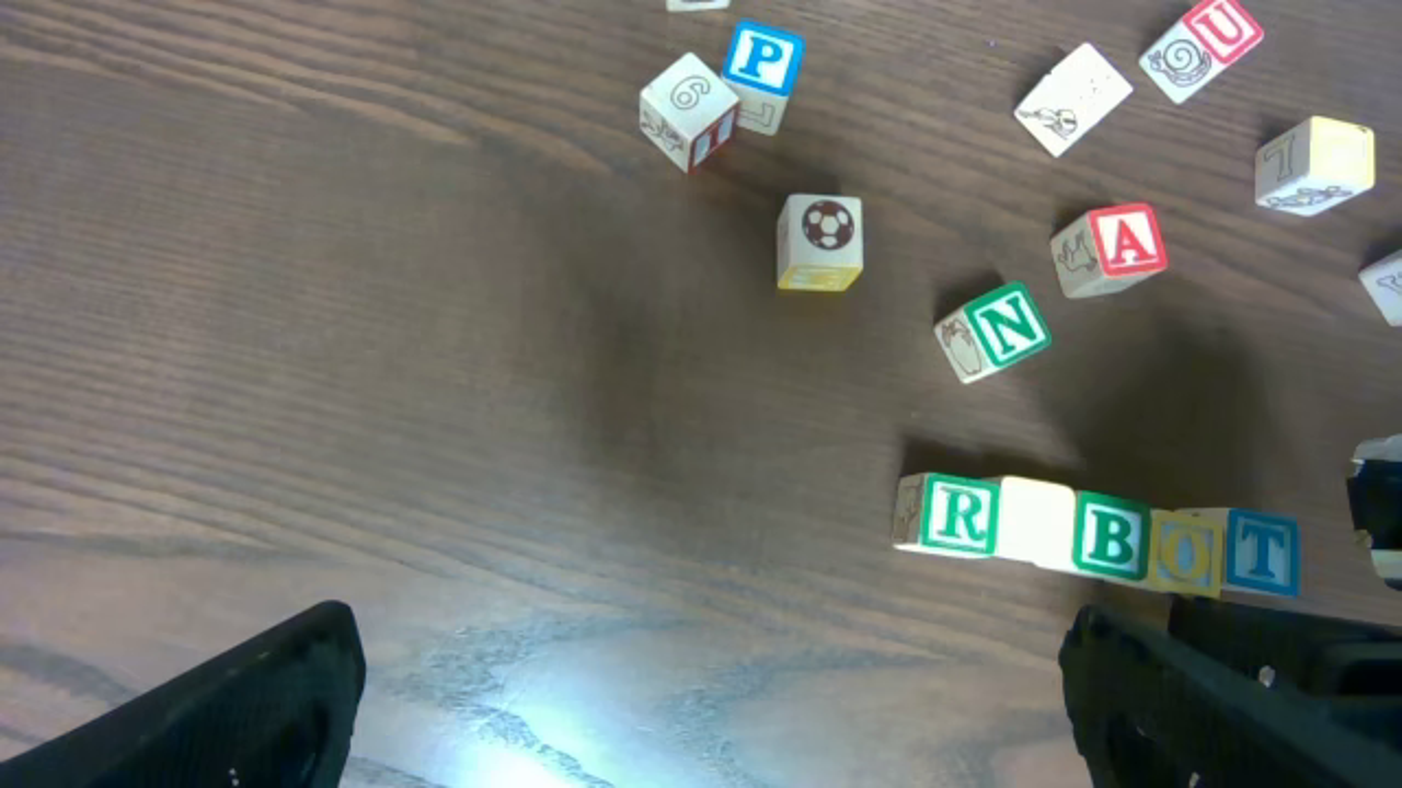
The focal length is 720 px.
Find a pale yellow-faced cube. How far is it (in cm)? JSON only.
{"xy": [820, 219], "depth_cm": 28.3}
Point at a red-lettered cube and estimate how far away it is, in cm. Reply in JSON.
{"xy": [1107, 250], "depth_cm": 29.3}
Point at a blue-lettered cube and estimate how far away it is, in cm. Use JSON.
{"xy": [767, 47], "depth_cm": 29.6}
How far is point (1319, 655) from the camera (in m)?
0.195
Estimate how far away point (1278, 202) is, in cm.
33.3
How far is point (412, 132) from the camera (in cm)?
30.9
